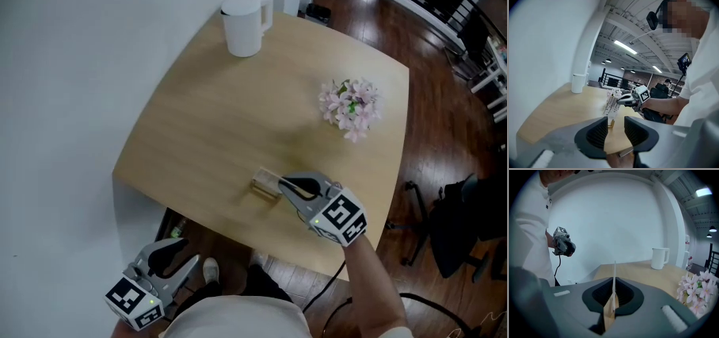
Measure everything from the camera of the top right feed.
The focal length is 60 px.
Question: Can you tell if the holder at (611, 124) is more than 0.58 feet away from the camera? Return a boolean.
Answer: True

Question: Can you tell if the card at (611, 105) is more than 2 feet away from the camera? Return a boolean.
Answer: False

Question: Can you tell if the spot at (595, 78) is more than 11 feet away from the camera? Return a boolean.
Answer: True

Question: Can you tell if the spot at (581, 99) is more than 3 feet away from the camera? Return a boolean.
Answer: False

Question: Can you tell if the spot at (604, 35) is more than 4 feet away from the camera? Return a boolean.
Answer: True

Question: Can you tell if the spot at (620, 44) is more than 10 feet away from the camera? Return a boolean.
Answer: False

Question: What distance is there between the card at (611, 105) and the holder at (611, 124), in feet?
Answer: 0.5 feet.

